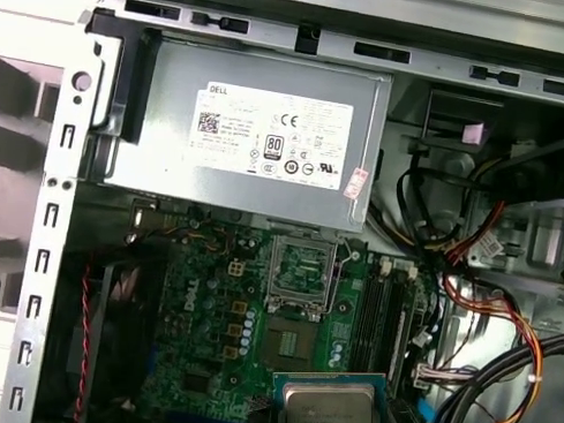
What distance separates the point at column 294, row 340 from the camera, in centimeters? 36.2
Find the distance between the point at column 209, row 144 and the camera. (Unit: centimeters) 23.1
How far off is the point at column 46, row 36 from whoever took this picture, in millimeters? 407
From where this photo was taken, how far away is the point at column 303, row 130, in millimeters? 228
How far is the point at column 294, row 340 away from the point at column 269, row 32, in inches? 9.3
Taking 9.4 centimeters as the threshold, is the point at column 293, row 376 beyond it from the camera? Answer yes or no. Yes.
